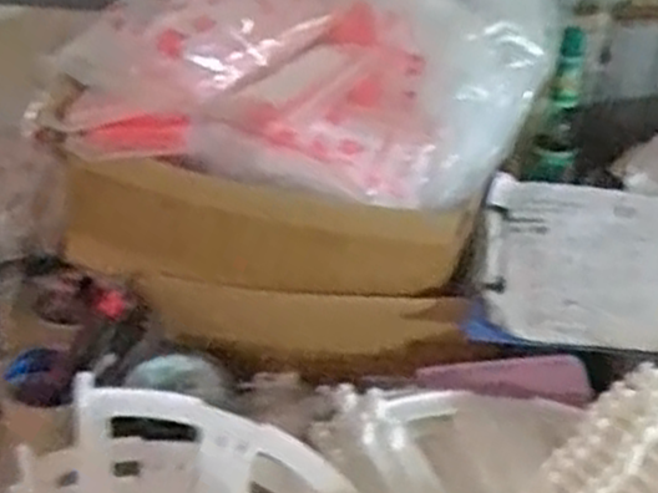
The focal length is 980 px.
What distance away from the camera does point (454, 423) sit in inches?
28.08

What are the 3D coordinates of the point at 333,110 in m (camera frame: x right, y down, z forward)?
(0.004, -0.102, 0.740)

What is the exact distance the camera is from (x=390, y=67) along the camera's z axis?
76.5cm

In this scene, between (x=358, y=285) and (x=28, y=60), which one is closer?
(x=358, y=285)

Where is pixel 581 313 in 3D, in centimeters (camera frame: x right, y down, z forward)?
(19.0, 5.0, 72.4)

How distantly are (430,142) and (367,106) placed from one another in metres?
0.055

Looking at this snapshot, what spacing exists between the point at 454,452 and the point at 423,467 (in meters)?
0.047

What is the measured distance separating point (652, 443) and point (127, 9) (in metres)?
0.516

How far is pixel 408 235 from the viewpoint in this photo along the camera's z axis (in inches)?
29.12

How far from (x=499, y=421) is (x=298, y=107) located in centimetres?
27.5

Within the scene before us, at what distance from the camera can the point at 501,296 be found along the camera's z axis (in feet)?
2.385

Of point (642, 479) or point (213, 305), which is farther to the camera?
point (213, 305)

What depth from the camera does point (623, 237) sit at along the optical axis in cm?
80.8

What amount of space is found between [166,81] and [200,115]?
0.039m

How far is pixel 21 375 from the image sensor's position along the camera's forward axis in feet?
2.593

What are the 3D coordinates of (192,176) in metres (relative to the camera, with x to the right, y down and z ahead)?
(-0.101, -0.052, 0.738)

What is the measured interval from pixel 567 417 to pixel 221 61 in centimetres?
37.2

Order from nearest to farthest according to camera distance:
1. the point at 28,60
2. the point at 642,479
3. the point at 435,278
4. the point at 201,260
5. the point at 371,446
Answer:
1. the point at 642,479
2. the point at 371,446
3. the point at 435,278
4. the point at 201,260
5. the point at 28,60

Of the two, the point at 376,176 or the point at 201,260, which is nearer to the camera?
the point at 376,176

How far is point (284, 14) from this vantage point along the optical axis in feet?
2.601

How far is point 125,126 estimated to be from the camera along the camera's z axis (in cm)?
71.6

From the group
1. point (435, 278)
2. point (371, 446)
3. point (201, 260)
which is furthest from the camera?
point (201, 260)

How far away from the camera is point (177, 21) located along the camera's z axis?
732mm
